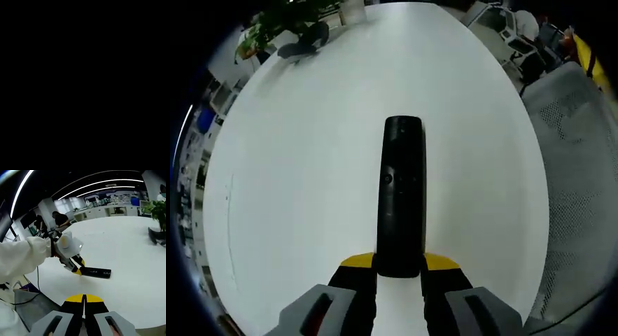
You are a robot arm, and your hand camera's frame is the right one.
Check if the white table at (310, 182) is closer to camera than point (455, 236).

No

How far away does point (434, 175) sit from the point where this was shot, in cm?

14 centimeters

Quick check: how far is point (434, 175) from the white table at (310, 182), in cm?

14 centimeters

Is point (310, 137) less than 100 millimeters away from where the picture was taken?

No

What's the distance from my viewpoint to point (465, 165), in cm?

14 centimeters

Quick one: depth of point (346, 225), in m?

0.13 meters

